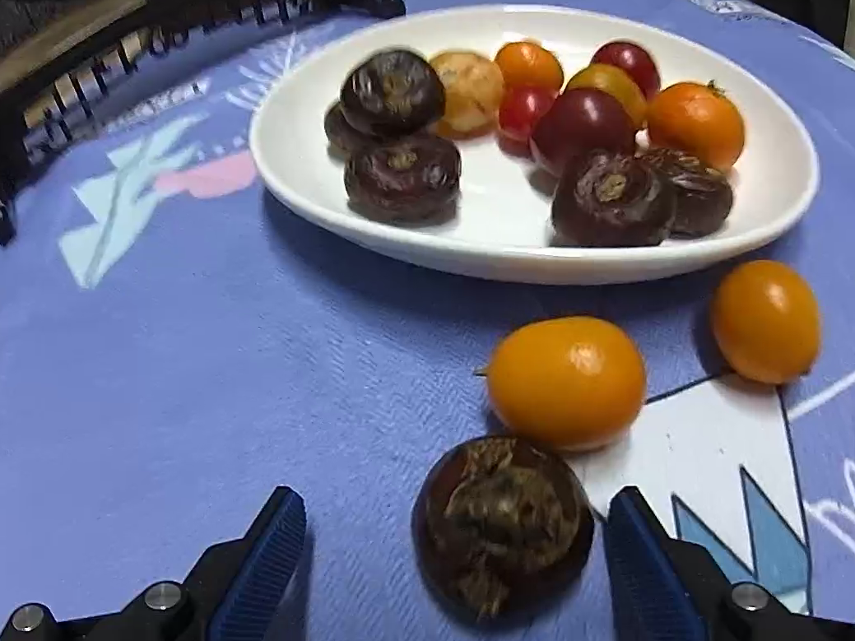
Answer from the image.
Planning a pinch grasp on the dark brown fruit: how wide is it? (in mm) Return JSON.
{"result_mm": 40}

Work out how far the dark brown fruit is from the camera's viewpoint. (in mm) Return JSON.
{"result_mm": 102}

